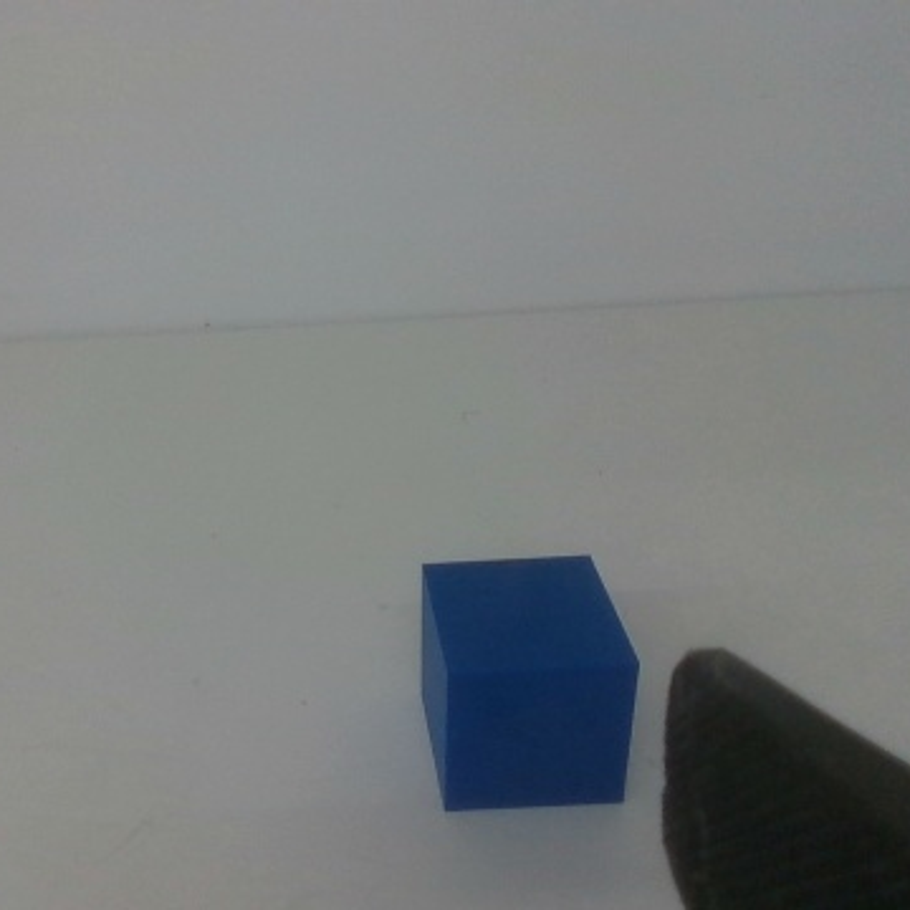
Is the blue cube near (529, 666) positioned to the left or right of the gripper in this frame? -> Right, that's it.
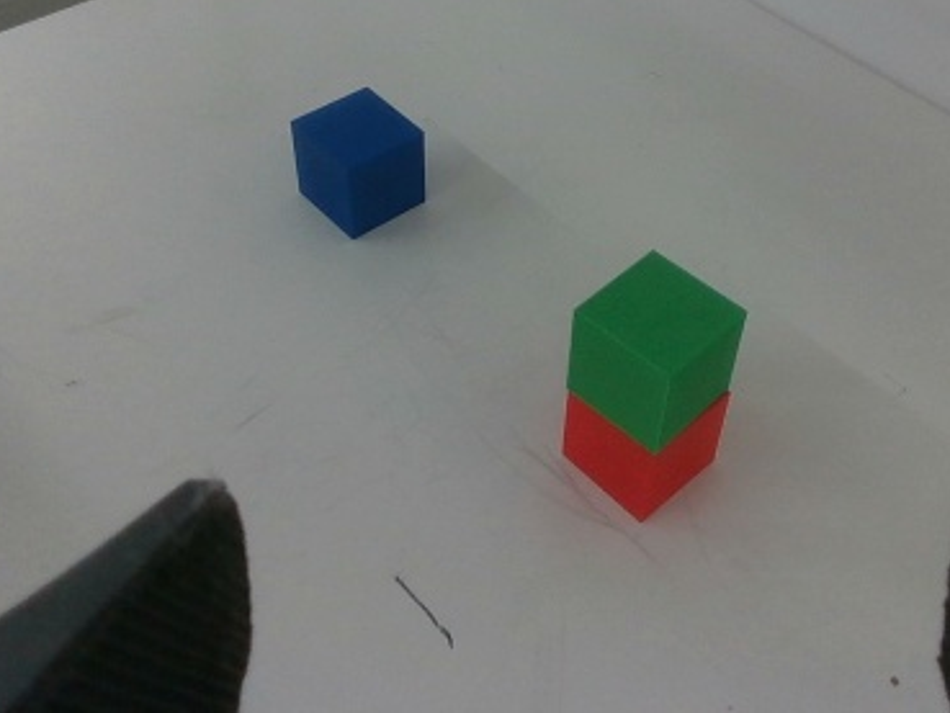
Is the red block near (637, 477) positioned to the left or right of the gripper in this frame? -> Right, that's it.
